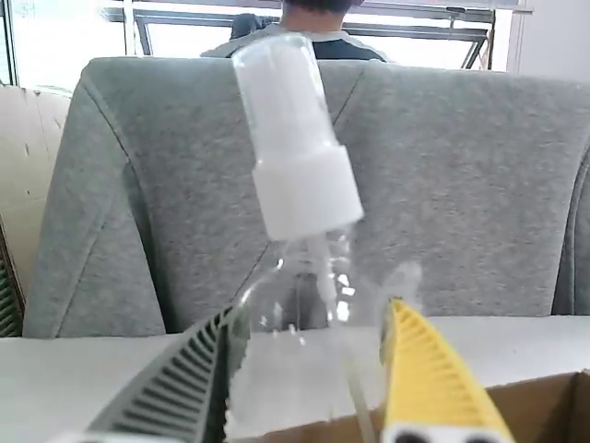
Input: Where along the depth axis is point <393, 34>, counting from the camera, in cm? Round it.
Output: Depth: 206 cm.
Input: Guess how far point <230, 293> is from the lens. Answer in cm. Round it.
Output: Point <230, 293> sits about 31 cm away.
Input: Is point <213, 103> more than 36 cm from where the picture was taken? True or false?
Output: false
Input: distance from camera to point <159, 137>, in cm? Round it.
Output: I'd estimate 28 cm.
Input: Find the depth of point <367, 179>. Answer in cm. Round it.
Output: The depth is 28 cm.
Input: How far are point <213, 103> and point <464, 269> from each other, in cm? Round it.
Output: roughly 22 cm
